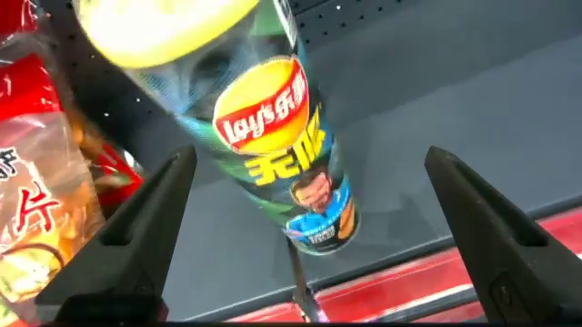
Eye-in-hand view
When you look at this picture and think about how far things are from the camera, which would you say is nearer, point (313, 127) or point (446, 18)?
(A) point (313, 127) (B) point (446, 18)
(A) point (313, 127)
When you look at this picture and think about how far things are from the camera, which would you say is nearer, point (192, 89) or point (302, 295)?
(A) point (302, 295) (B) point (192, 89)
(B) point (192, 89)
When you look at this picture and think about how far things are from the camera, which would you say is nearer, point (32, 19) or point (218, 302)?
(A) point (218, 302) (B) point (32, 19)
(A) point (218, 302)
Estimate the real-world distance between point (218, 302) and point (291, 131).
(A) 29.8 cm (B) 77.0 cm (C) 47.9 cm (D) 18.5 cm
(D) 18.5 cm
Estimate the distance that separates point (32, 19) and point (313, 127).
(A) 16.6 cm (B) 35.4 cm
(B) 35.4 cm
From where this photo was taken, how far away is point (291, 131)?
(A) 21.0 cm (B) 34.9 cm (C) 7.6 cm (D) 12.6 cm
(D) 12.6 cm
